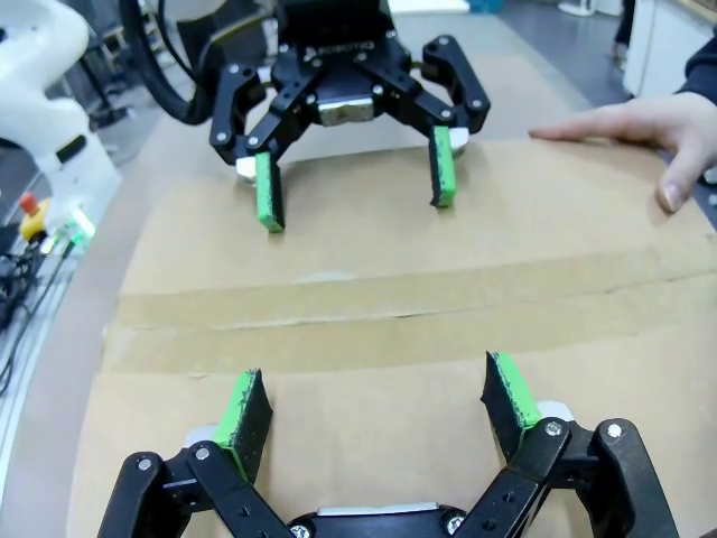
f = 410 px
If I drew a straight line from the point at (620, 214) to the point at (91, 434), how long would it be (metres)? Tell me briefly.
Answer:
Just about 0.282 m.
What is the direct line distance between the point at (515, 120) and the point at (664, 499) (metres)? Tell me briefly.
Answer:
Close to 0.477 m.
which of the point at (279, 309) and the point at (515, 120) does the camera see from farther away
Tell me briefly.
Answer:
The point at (515, 120), I'd say.
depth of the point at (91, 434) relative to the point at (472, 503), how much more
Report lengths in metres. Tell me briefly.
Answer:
Something like 0.028 m.
